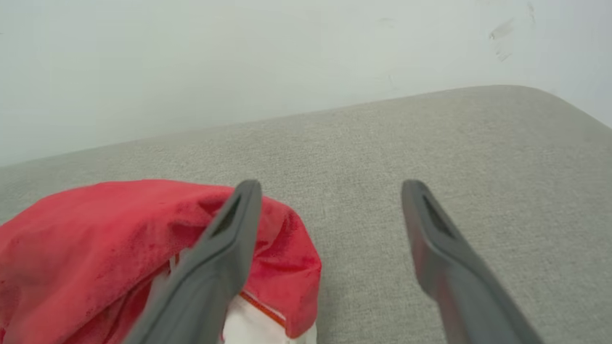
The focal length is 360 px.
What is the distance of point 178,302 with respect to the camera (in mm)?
71

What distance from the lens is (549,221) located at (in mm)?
256

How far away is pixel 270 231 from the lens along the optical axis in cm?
20.5

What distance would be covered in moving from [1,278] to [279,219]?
17.7 centimetres

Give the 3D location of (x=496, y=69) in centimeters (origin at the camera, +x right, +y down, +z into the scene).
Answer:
(35.4, -19.1, 63.0)

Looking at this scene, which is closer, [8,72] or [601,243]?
[601,243]

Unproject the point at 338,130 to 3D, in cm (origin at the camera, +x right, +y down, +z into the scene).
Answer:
(3.9, -4.9, 41.5)

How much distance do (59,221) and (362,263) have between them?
0.19 meters

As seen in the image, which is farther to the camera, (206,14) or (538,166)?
(206,14)

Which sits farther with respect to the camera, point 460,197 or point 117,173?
point 117,173

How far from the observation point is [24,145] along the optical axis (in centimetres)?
71.8

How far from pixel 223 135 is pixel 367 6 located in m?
0.33

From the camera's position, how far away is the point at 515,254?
0.24m

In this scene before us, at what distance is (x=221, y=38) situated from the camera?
1.980 feet

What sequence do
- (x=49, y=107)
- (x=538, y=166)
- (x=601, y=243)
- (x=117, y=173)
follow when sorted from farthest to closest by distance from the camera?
(x=49, y=107), (x=117, y=173), (x=538, y=166), (x=601, y=243)

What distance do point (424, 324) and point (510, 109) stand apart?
1.017ft

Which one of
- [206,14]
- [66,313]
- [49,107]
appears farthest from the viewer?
[49,107]

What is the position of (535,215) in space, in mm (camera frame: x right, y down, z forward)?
(178, 34, 262)

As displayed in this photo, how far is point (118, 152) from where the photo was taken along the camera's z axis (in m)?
0.48

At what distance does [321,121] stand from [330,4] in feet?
0.80

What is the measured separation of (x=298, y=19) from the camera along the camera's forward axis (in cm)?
58.7

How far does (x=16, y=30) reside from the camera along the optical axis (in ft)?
1.96

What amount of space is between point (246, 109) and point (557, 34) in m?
0.58
